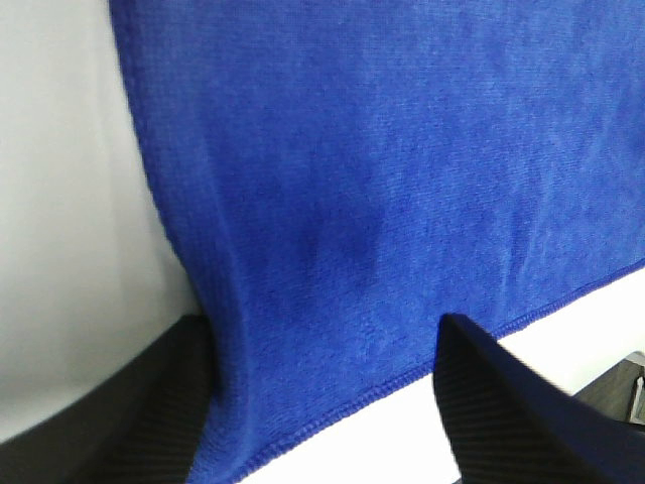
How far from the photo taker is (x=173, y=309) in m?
0.113

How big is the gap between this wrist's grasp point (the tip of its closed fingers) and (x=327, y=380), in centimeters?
3.2

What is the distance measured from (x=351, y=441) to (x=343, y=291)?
0.187 feet

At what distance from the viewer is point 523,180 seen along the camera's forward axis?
184 mm

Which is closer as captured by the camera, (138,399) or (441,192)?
(138,399)

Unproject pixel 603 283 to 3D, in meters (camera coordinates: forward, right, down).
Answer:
(0.252, 0.142, 0.032)

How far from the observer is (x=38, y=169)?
0.089 m

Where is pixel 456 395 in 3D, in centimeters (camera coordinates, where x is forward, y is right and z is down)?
(10.5, 2.8, 3.7)

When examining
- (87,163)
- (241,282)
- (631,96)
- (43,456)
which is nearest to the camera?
(43,456)

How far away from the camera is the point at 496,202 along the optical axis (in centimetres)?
17.7

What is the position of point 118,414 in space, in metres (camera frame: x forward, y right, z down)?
(0.076, -0.031, 0.029)

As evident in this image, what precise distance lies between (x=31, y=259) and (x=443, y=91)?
11.2 centimetres

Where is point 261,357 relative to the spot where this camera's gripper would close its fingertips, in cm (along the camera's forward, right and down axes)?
(1.0, -1.5, 0.4)

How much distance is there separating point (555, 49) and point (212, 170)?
0.433 feet

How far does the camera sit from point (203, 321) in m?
0.113

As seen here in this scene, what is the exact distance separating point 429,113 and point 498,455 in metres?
0.092

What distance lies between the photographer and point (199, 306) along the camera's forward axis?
11.6cm

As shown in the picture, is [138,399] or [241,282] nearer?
[138,399]

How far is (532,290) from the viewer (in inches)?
8.37

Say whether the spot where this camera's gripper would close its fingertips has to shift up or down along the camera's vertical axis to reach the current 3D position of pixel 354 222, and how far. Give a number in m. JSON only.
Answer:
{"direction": "up", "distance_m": 0.031}

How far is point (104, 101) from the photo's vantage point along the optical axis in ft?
0.303

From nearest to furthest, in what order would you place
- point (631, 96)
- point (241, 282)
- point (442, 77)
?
point (241, 282) < point (442, 77) < point (631, 96)

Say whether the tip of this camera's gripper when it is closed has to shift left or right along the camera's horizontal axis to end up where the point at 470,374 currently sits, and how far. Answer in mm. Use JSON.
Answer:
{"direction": "right", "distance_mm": 29}

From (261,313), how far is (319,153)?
0.043 m

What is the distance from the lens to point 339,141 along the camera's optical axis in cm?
12.6

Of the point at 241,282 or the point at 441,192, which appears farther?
the point at 441,192

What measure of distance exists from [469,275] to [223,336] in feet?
0.322
